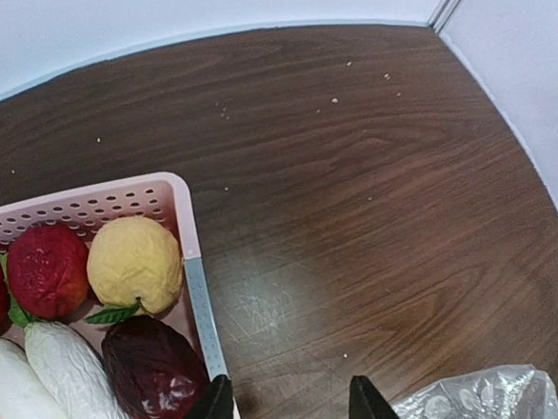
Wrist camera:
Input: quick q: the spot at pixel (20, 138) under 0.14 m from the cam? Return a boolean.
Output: false
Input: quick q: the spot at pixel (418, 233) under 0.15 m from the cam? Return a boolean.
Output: false
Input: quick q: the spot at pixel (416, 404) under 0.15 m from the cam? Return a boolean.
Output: false
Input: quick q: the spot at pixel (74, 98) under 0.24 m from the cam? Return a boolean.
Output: false
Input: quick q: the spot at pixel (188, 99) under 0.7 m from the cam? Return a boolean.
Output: true
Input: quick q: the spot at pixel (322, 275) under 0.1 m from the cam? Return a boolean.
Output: false
